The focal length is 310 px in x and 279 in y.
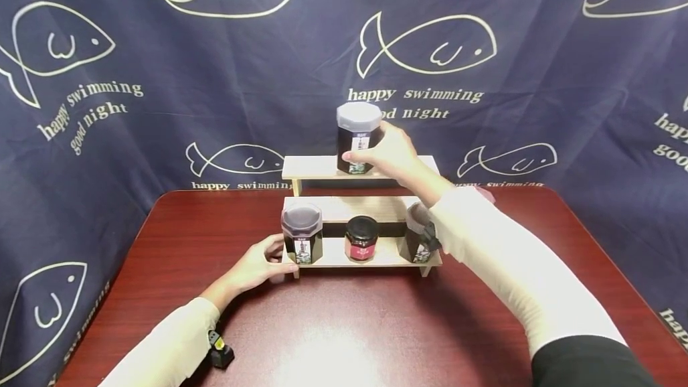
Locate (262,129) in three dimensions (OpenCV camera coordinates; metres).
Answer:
(-0.165, -0.143, 0.632)

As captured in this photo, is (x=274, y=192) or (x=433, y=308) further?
(x=274, y=192)

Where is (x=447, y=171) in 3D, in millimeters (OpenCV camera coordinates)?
(251, -60, 775)

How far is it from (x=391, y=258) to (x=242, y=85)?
0.440 m

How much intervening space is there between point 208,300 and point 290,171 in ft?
0.898

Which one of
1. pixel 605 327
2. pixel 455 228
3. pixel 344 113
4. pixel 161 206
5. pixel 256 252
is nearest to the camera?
pixel 605 327

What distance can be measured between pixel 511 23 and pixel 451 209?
366 mm

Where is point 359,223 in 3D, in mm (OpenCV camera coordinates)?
(25, 55, 530)

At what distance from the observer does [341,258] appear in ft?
1.920

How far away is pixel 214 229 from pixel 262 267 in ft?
0.793

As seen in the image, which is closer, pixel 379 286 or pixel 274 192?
pixel 379 286

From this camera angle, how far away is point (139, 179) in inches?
27.20

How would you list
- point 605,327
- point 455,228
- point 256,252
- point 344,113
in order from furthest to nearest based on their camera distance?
point 256,252
point 344,113
point 455,228
point 605,327

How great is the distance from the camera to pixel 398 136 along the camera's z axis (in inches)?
18.96

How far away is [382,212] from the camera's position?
0.591 metres

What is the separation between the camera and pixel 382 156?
46.3 cm

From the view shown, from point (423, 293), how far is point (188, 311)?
406 millimetres

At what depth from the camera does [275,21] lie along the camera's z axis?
1.561 feet

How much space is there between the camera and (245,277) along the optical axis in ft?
1.703

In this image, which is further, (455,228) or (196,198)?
(196,198)

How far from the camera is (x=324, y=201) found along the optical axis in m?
0.613

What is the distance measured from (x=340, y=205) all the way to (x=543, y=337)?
1.258 feet

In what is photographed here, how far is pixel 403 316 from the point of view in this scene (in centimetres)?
56.1
